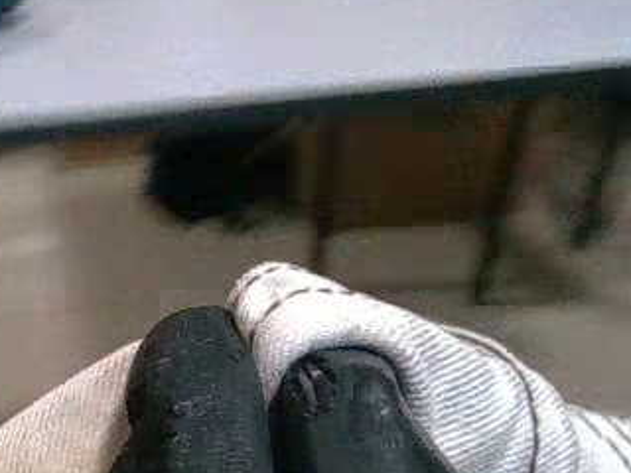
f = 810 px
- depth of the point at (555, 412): 11 centimeters
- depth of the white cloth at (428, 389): 9 centimeters
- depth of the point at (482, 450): 10 centimeters
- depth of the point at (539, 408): 11 centimeters
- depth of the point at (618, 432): 13 centimeters
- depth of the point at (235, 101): 44 centimeters
